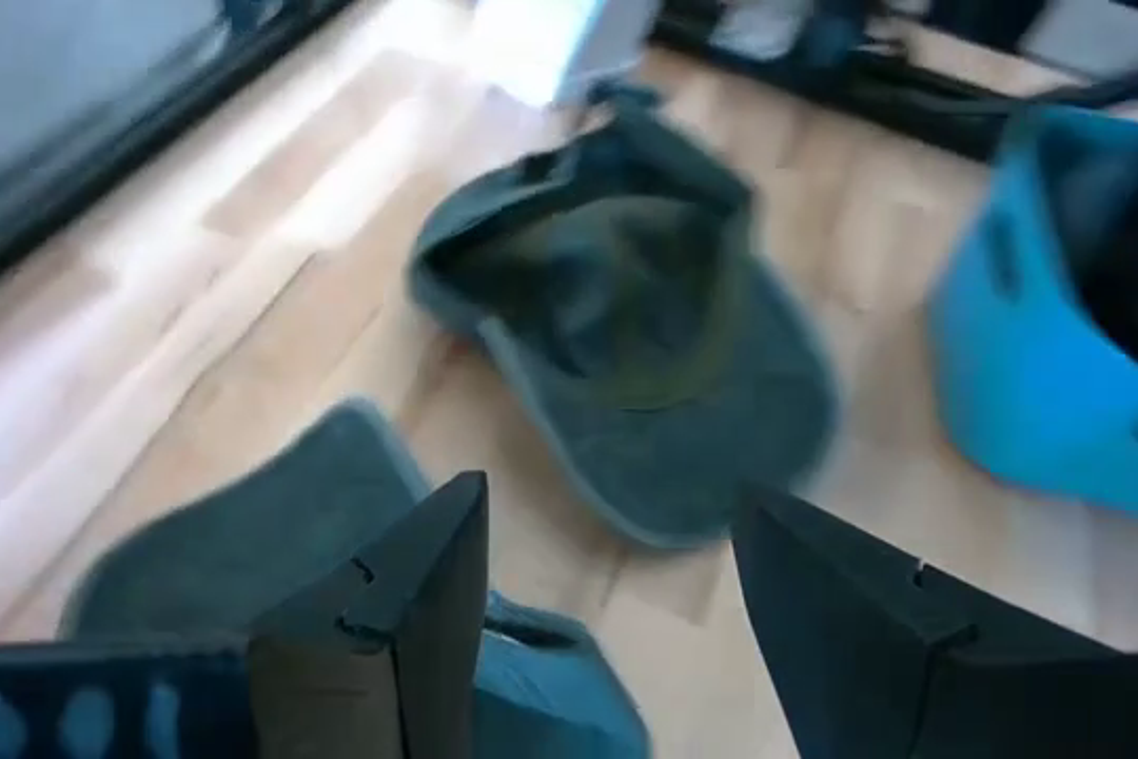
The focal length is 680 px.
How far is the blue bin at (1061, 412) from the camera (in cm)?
36.5
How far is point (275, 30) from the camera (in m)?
0.57
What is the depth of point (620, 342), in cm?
39.2
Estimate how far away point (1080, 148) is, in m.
0.35
